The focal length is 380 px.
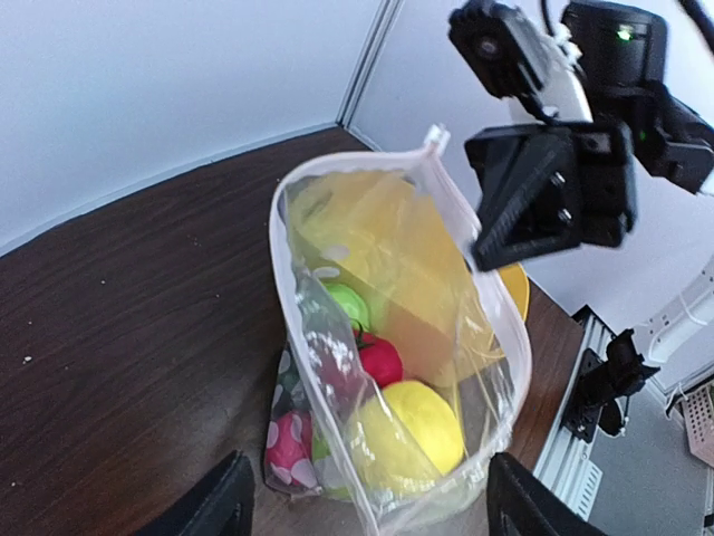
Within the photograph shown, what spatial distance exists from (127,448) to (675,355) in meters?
0.953

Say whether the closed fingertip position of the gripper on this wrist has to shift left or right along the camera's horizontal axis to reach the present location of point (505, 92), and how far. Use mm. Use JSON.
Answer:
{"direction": "right", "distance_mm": 70}

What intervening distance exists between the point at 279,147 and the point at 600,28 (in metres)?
0.618

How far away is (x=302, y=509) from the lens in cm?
32.4

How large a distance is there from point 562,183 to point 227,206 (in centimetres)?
49.5

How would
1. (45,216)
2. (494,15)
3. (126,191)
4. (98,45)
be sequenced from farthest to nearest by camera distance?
(126,191)
(45,216)
(98,45)
(494,15)

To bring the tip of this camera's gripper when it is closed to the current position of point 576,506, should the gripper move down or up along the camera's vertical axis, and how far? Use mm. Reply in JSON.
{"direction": "down", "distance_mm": 272}

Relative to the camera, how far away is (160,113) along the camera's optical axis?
0.467m

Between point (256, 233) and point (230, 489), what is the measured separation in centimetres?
48.7

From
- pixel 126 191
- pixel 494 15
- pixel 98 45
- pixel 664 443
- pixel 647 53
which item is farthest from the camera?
pixel 664 443

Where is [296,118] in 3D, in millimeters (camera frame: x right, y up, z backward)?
(-149, 338, -732)

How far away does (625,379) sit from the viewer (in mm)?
459

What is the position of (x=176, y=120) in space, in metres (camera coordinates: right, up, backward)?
(-0.298, 0.251, -0.502)

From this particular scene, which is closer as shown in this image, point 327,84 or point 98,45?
point 98,45

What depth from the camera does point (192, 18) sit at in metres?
0.392

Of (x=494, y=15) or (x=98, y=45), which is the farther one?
(x=98, y=45)

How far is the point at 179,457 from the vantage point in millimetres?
313

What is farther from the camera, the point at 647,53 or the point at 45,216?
the point at 45,216

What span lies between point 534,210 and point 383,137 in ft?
2.302

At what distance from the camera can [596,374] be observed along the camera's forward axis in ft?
1.737

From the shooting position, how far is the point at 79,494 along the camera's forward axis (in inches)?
9.70

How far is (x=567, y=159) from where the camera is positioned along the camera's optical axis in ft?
0.543

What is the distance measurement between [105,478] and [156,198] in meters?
0.402

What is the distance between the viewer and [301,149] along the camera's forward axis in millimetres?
712

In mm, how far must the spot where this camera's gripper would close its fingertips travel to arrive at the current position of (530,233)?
145

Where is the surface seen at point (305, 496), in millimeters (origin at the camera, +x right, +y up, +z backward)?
(-62, -218, -332)

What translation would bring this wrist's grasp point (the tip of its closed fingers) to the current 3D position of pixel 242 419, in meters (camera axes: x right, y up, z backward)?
(-0.132, -0.094, -0.271)
